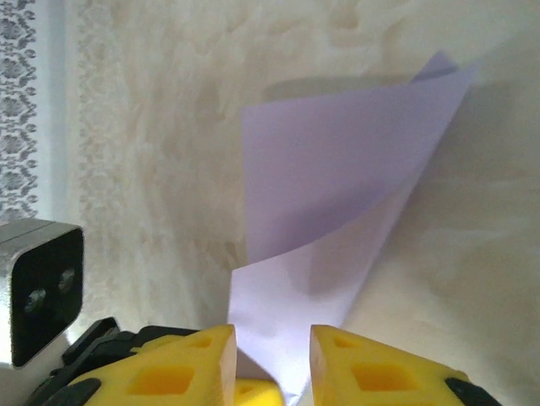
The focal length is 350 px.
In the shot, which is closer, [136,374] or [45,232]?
[136,374]

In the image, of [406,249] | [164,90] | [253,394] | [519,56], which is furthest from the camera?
[164,90]

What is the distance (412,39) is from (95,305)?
1.467 feet

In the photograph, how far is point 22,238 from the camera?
121mm

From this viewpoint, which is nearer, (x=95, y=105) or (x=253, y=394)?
(x=253, y=394)

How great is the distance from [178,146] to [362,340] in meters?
0.19

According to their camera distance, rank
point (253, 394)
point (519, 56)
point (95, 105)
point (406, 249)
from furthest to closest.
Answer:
1. point (95, 105)
2. point (253, 394)
3. point (406, 249)
4. point (519, 56)

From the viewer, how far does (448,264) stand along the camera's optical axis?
97 millimetres

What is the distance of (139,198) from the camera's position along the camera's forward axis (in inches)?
11.52

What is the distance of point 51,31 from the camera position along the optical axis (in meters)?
0.59

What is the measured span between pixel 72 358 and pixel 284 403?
0.10 m

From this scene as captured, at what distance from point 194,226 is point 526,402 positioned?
175 mm

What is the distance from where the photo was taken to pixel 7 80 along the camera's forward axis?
0.56m

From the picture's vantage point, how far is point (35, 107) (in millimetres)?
587

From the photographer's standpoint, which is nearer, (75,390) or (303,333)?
(75,390)

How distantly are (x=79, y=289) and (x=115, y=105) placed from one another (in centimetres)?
24.4

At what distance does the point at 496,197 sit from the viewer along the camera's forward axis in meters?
0.09

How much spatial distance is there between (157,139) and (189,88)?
59 mm

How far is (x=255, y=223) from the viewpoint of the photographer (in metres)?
0.17

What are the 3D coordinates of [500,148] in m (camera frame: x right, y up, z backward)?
(0.057, 0.014, -0.086)

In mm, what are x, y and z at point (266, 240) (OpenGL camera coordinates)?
(-2, -17, -159)

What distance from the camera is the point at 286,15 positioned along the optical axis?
0.484 feet

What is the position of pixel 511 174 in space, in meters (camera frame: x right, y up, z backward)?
(0.059, 0.007, -0.084)
